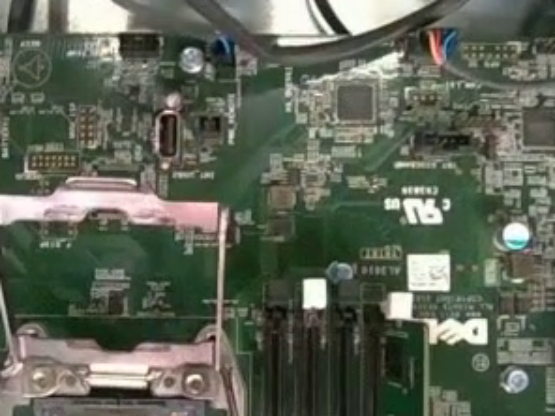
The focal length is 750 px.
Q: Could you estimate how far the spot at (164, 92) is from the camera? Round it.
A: 0.23 m from the camera.
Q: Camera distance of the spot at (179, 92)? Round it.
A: 0.23 m.
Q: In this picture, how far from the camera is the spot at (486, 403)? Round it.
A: 0.23 m, roughly.
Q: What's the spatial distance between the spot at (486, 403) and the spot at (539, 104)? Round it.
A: Around 0.09 m, point to point.
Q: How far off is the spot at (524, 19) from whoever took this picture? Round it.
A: Its depth is about 0.26 m.
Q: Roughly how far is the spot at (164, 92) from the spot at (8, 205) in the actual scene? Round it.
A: I get 0.06 m.
